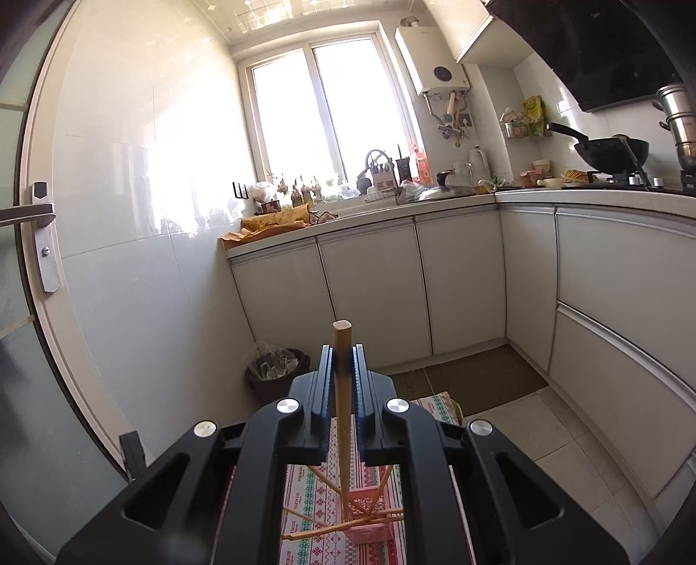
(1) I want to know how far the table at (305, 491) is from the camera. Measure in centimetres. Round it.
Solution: 42cm
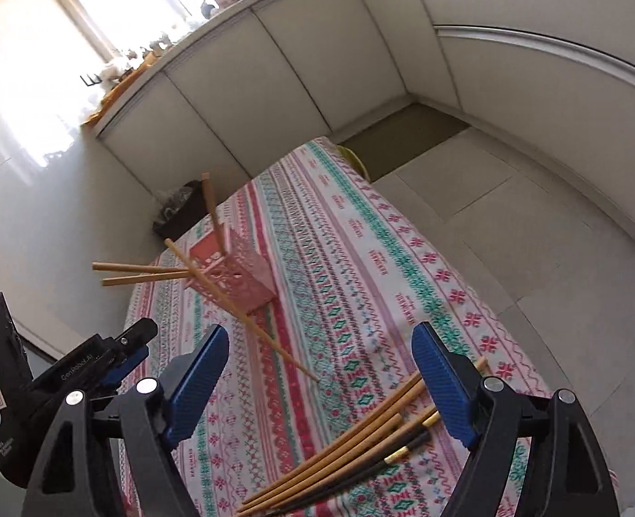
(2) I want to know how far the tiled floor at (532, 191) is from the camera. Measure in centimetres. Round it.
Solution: 58cm
